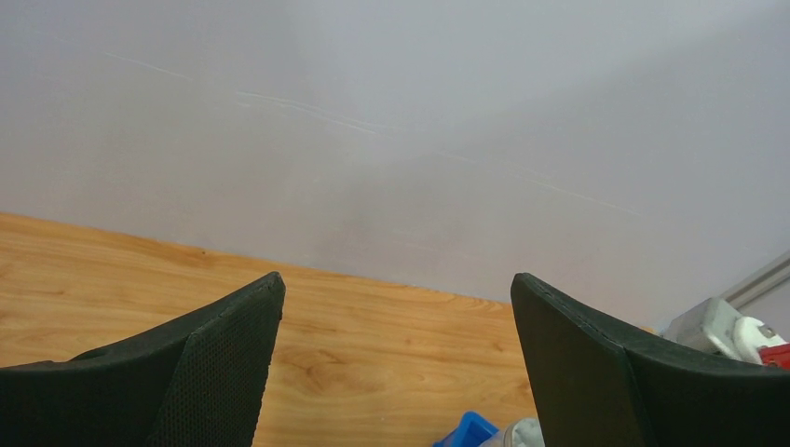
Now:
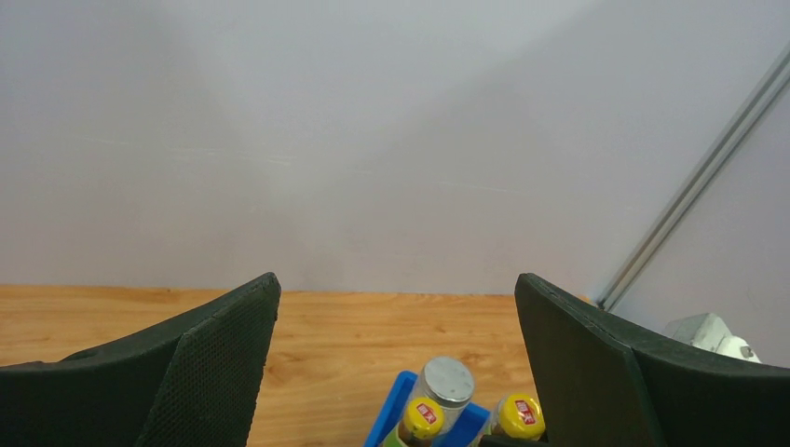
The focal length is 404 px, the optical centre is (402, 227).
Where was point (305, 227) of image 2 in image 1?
[371, 209]
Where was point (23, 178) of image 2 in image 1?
[50, 97]
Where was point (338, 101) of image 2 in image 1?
[454, 64]
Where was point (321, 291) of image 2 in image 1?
[372, 278]
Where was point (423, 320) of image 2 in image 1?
[479, 333]
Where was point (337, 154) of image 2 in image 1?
[433, 130]
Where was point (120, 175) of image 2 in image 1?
[166, 113]
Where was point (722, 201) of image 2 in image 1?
out of view
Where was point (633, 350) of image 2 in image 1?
on the gripper
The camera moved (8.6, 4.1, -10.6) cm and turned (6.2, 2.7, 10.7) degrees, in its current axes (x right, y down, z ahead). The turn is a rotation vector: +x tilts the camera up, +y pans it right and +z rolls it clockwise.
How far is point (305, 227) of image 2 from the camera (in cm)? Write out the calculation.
In image 1: (371, 209)
Lens distortion: small
Corrected for the turn = (371, 209) rotated by (-6.2, -2.7, -10.7) degrees = (353, 260)
Parallax in x = 353 - 305 = 48 px
Pixels from centre = 353 - 402 = -49 px
Depth = (focal length * move right - pixels from centre * move ahead) / parallax = (404 * 8.6 - (-49) * (-10.6)) / 48 = (3474.4 - 519.4) / 48 = 2955 / 48 = 61.6 cm
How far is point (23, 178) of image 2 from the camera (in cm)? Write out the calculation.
In image 1: (50, 97)
Lens distortion: small
Corrected for the turn = (50, 97) rotated by (-6.2, -2.7, -10.7) degrees = (8, 209)
Parallax in y = 209 - 178 = 31 px
Pixels from centre = 209 - 227 = -18 px
Depth = (focal length * move down - pixels from centre * move ahead) / parallax = (404 * 4.1 - (-18) * (-10.6)) / 31 = (1656.4 - 190.8) / 31 = 1465.6 / 31 = 47.3 cm
